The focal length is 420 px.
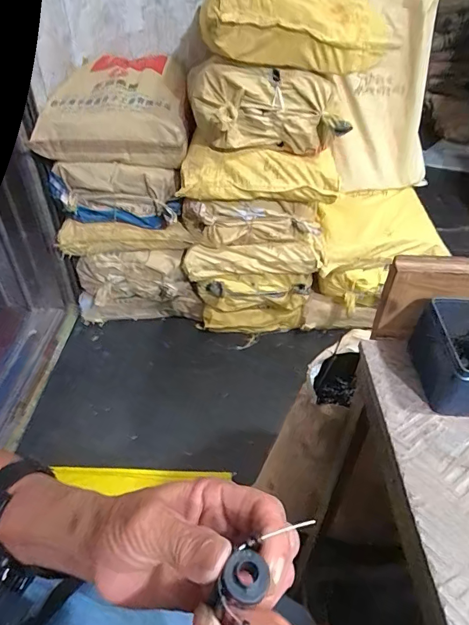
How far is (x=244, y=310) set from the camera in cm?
156.9

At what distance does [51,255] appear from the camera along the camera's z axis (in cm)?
151.6

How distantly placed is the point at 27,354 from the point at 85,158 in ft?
2.451

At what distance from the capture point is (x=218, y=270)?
1.429m

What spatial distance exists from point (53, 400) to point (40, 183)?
70.5cm

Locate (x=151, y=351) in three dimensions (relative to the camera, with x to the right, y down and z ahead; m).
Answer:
(-0.301, 0.141, 1.508)

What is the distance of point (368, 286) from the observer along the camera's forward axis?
143.6 cm

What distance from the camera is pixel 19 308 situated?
164.0 centimetres

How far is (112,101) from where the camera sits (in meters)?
1.192

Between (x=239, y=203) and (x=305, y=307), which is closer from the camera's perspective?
(x=239, y=203)

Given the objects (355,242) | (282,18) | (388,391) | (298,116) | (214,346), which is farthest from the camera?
(214,346)

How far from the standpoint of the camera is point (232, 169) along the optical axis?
1177 millimetres

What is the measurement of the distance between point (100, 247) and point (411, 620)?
51.18 inches

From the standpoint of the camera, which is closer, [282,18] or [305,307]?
[282,18]

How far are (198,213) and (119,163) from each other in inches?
10.59

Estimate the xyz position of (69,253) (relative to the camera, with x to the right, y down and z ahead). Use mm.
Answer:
(-554, -198, 1400)

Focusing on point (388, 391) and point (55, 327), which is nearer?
point (388, 391)

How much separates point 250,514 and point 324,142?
1108 mm

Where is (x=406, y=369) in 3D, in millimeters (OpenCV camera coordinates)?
(179, 60, 435)

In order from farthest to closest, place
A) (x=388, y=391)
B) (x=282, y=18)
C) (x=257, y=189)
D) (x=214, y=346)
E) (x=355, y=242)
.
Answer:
(x=214, y=346) > (x=355, y=242) > (x=257, y=189) > (x=282, y=18) > (x=388, y=391)

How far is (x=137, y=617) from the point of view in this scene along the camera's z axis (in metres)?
0.419

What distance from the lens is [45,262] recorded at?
153.4 cm

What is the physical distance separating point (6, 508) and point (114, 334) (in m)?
1.335
